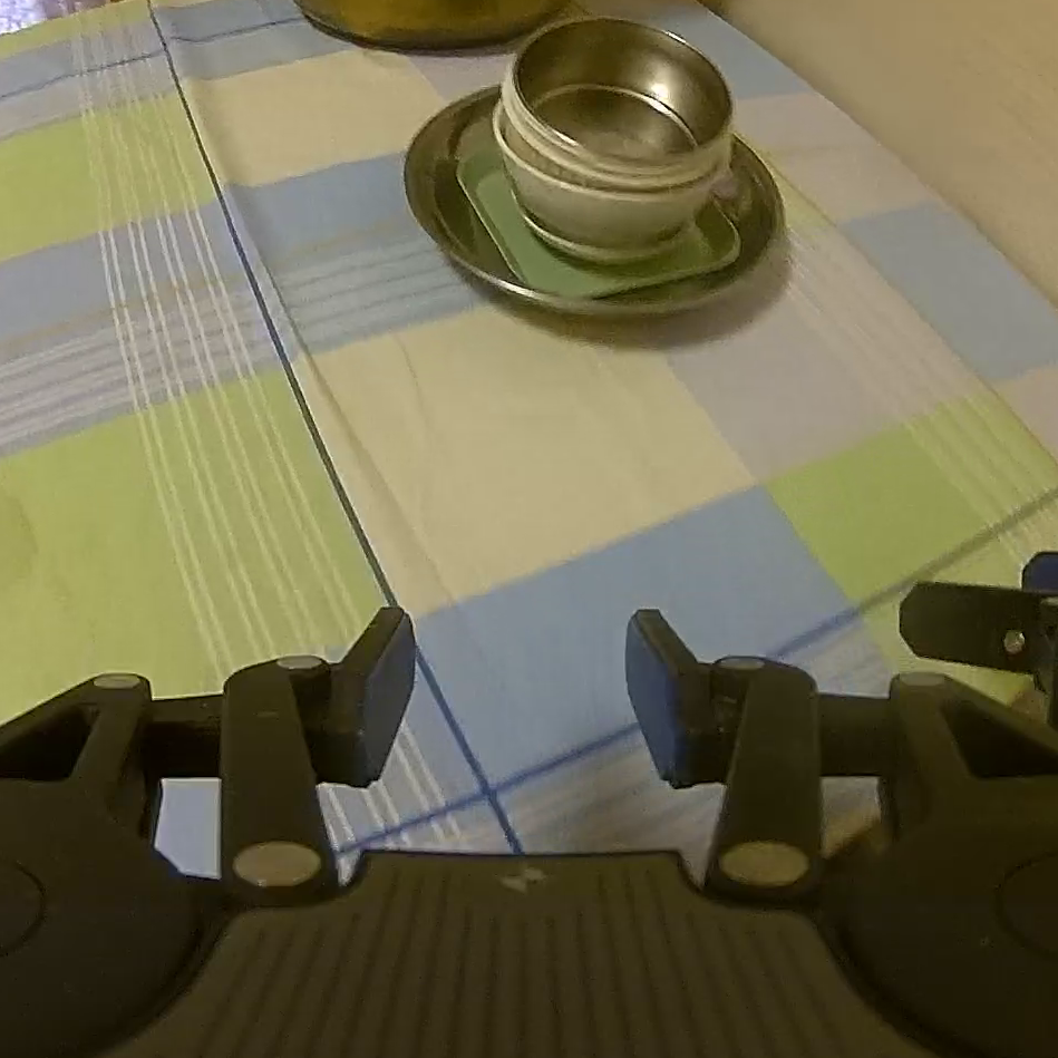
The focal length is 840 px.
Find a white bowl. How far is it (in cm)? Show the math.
Pixel: (608, 219)
Edges: (505, 166), (691, 216)
Apparent size = √((691 - 505)² + (216 - 166)²) = 193 px
Real size ≈ 9.8 cm
Depth = focal length × real size / apparent size = 840 × 9.8 / 193 = 42.7 cm
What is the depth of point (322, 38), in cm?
59.5
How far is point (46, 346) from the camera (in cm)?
39.0
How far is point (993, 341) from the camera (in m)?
0.45
